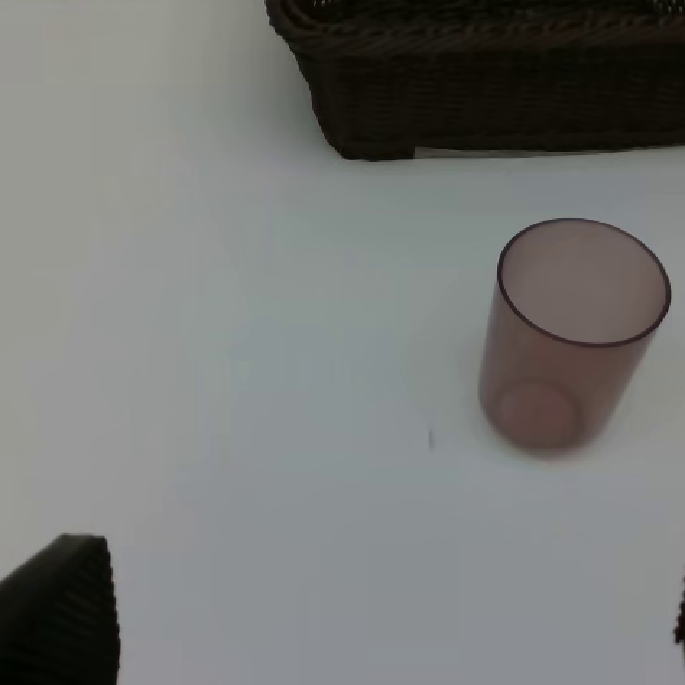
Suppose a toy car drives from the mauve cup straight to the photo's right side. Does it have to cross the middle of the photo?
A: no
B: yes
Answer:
A
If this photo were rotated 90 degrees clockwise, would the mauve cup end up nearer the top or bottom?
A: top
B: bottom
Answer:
B
